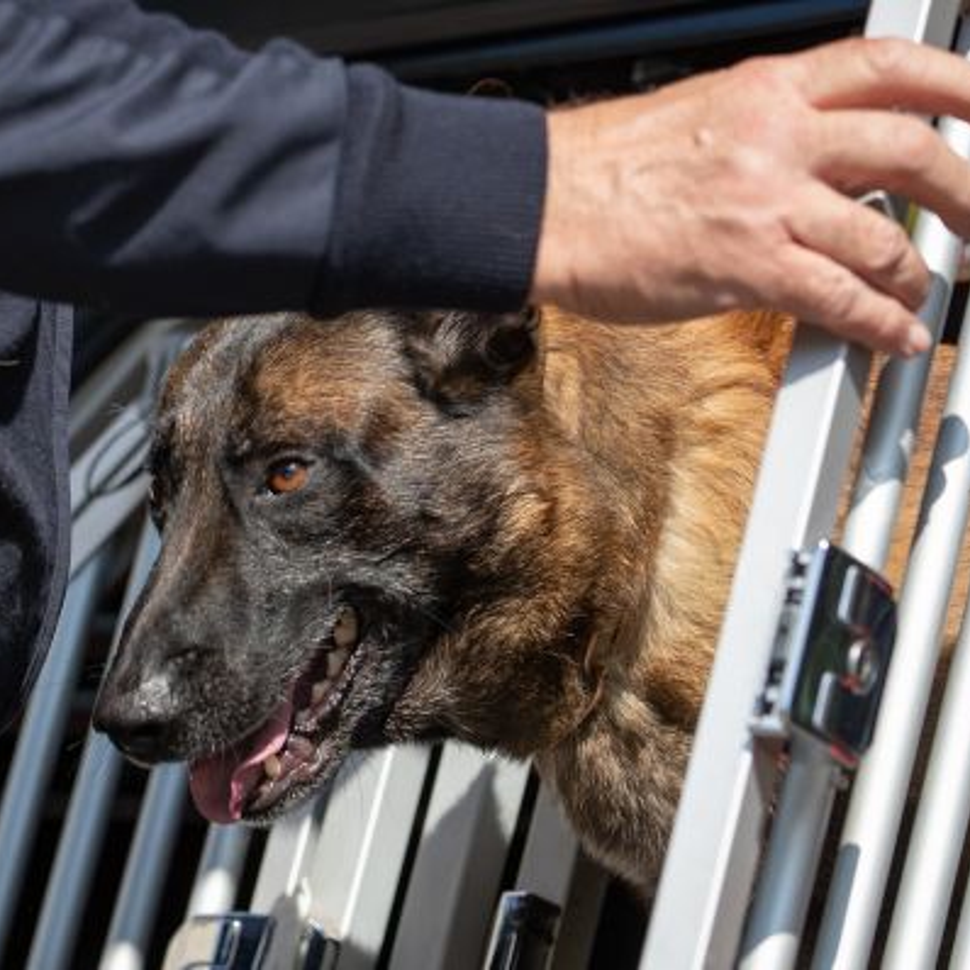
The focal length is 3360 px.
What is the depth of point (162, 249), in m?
1.330
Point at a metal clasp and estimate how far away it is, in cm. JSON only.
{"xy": [829, 654], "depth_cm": 142.7}
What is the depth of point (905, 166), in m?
1.397
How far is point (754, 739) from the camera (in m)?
1.440
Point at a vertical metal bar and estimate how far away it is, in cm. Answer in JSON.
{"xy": [866, 542], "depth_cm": 150.1}
